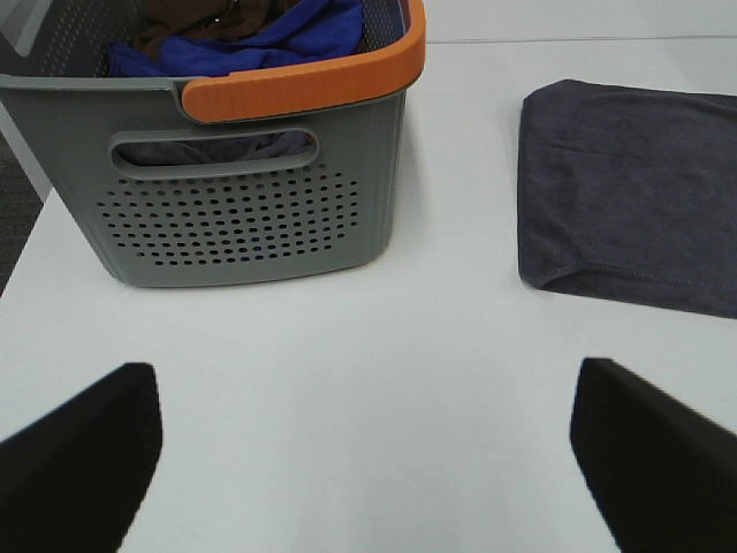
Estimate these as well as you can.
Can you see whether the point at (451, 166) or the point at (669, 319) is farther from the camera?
That's the point at (451, 166).
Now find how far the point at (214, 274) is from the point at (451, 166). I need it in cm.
~25.0 cm
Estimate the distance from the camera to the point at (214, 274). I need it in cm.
The point at (214, 274) sits about 42.8 cm away.
